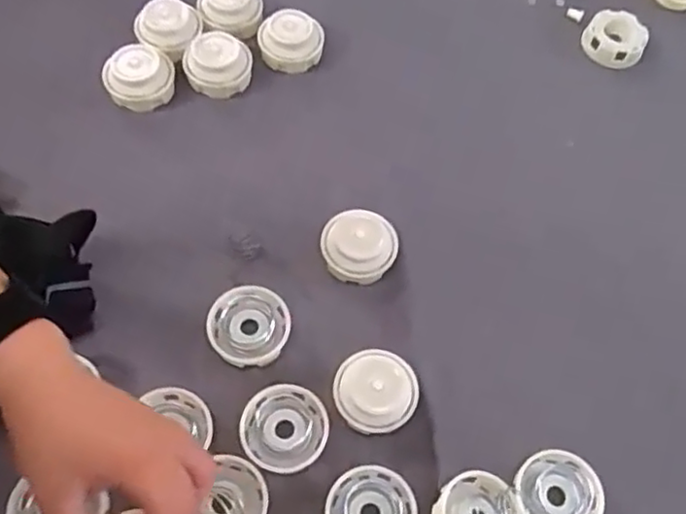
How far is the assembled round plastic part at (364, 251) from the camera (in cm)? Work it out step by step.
Edges: (319, 246), (400, 246)
Real size ≈ 6.6 cm
Size in pixels = 400 - 319 = 81 px
Focal length ≈ 660 px
Depth = focal length * real size / size in pixels = 660 * 6.6 / 81 = 53.8 cm
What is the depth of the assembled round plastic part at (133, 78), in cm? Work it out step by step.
Edges: (101, 77), (175, 77)
Real size ≈ 6.9 cm
Size in pixels = 175 - 101 = 74 px
Depth = focal length * real size / size in pixels = 660 * 6.9 / 74 = 61.5 cm
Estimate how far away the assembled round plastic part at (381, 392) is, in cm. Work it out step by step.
Edges: (332, 392), (420, 392)
Real size ≈ 6.6 cm
Size in pixels = 420 - 332 = 88 px
Depth = focal length * real size / size in pixels = 660 * 6.6 / 88 = 49.5 cm
